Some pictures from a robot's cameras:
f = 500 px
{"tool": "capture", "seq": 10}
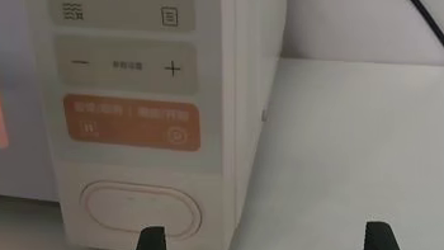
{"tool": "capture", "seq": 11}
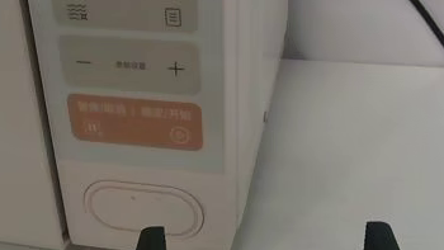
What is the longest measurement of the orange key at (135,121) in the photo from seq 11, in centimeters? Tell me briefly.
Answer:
Maybe 5.8 cm.
